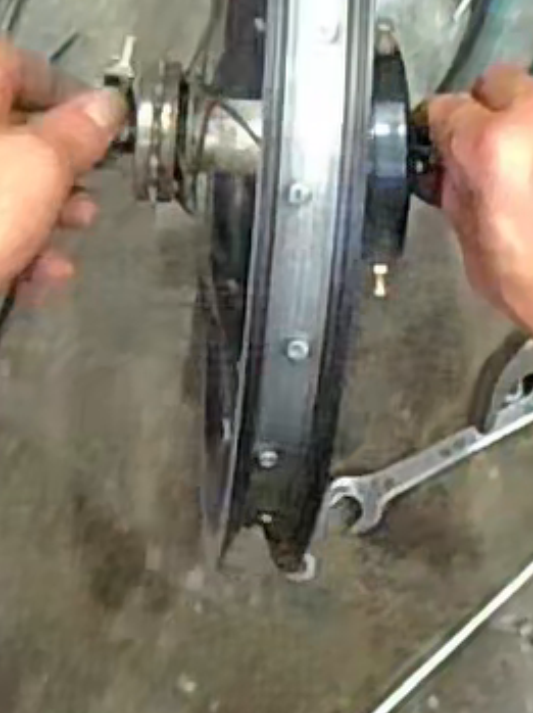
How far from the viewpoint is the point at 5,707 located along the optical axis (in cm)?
65.3

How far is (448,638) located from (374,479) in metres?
0.099

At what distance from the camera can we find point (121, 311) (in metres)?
0.616

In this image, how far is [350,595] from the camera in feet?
2.178

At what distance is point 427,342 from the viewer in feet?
2.133

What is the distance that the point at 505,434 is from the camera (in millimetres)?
644

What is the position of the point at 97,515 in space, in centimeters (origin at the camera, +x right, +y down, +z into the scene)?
(-8.6, 8.0, 64.2)

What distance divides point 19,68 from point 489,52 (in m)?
0.265

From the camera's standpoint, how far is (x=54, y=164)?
1.275 feet

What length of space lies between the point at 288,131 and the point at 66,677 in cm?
41.9

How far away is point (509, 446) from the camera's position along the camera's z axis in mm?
648

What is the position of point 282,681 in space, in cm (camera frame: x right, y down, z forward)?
(1.0, 17.0, 66.8)

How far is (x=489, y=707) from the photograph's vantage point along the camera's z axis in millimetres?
673

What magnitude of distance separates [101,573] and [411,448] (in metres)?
0.174

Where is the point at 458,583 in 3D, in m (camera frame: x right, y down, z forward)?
(0.103, 0.120, 0.662)

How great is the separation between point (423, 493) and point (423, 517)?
1.3 centimetres

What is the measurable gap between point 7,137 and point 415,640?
0.395m

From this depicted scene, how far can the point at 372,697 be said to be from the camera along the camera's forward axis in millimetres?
670
